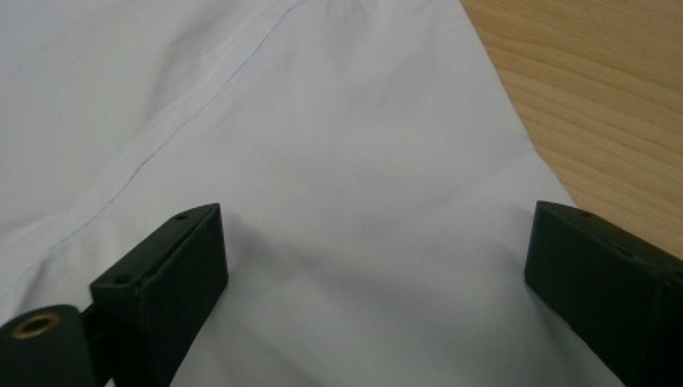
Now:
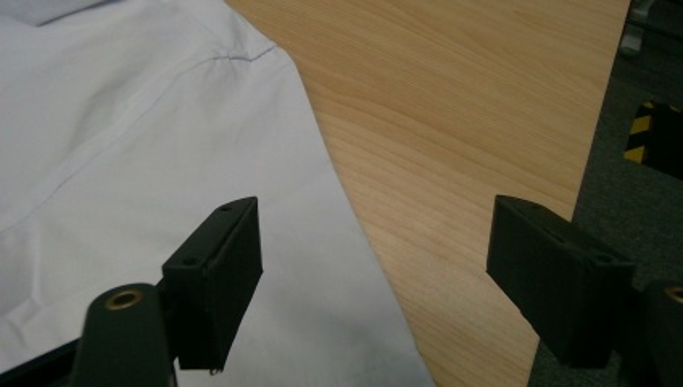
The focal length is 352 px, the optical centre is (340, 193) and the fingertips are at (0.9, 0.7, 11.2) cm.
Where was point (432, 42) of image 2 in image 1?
out of view
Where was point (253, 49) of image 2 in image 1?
out of view
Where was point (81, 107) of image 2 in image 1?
[158, 58]
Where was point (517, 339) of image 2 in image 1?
out of view
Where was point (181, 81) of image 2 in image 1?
[291, 18]
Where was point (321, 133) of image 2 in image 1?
[506, 93]
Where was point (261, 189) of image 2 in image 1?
[428, 178]
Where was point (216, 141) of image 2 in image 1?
[350, 103]
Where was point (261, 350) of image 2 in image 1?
out of view
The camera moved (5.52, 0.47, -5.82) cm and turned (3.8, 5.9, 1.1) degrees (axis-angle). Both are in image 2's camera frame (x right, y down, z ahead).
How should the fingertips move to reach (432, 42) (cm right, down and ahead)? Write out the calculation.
Same point in image 1: out of view, so can't triangulate
Depth ≈ 25.1 cm
Right of the camera = (x − centre x) × depth ÷ focal length = (432 − 340) × 25.1 ÷ 352 = 6.6 cm
Down from the camera = (y − centre y) × depth ÷ focal length = (42 − 193) × 25.1 ÷ 352 = -10.8 cm
From the fingertips = (right, down, depth) − fingertips = (6.6, -10.8, 25.1) − (0.9, 0.7, 11.2) = (5.7, -11.5, 13.9) cm
Would the fingertips close on that exact spot? no
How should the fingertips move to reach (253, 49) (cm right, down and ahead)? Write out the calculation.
Same point in image 1: out of view, so can't triangulate
Depth ≈ 21.9 cm
Right of the camera = (x − centre x) × depth ÷ focal length = (253 − 340) × 21.9 ÷ 352 = -5.4 cm
Down from the camera = (y − centre y) × depth ÷ focal length = (49 − 193) × 21.9 ÷ 352 = -9.0 cm
From the fingertips = (right, down, depth) − fingertips = (-5.4, -9.0, 21.9) − (0.9, 0.7, 11.2) = (-6.3, -9.7, 10.7) cm
Would the fingertips close on that exact spot? no
